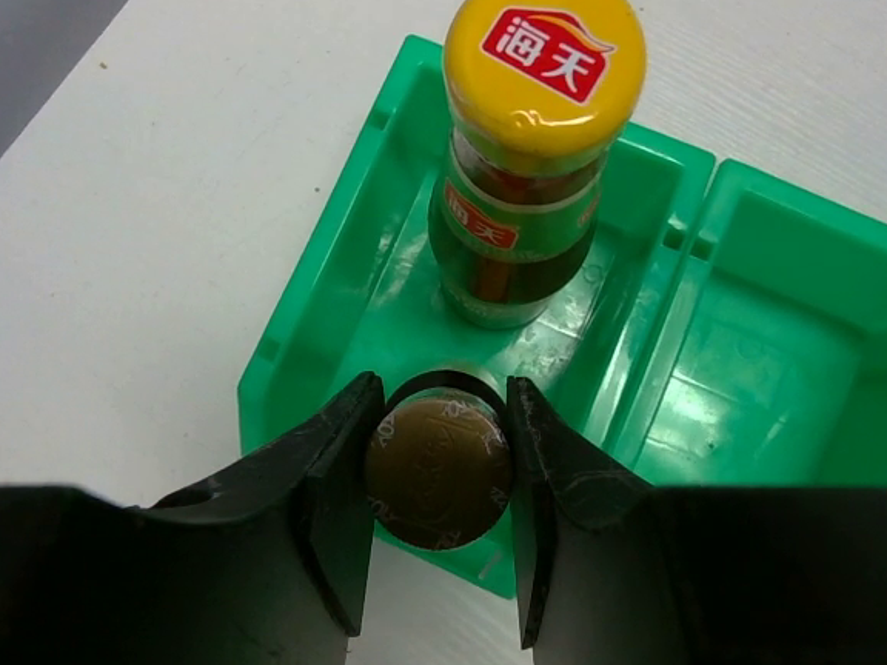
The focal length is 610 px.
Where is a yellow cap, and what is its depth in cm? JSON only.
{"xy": [541, 116], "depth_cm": 9.4}
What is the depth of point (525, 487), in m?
0.095
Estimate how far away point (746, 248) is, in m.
0.242
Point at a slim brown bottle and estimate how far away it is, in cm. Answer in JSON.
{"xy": [438, 467], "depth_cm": 11.5}
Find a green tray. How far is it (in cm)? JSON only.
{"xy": [294, 350], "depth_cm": 21.3}
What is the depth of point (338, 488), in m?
0.099
